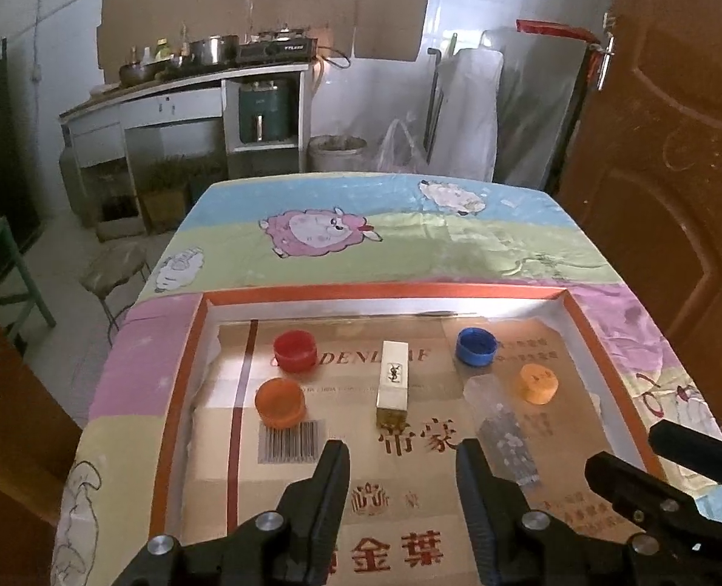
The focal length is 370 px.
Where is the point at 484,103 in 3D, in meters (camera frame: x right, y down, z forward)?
(0.413, -0.703, 1.169)

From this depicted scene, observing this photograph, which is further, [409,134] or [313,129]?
[313,129]

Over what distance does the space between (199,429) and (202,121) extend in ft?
5.817

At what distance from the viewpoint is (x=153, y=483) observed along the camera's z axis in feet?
0.501

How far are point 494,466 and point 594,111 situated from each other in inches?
40.06

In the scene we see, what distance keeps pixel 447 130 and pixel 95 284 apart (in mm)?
1321

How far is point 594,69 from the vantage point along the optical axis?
736mm

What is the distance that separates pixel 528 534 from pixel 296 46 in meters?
1.561

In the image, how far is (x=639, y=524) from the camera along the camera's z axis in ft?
0.275

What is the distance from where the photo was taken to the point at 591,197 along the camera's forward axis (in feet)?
2.721

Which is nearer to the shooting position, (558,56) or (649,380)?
(649,380)

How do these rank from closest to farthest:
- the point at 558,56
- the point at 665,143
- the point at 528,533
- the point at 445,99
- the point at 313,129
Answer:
the point at 528,533 < the point at 665,143 < the point at 558,56 < the point at 445,99 < the point at 313,129

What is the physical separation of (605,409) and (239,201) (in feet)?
1.537

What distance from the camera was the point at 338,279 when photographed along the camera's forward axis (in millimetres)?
337

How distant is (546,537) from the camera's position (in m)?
0.059

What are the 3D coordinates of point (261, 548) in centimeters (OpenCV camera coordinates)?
(-2.3, 5.2, 6.3)

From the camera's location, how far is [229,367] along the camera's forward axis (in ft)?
0.821

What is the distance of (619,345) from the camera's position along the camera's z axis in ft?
0.935

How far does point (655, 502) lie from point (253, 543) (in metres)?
0.129

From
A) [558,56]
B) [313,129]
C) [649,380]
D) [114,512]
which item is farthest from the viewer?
[313,129]

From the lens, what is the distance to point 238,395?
22.9cm

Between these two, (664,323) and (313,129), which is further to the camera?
(313,129)

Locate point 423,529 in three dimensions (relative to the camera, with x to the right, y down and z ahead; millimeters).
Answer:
(31, 125, 167)
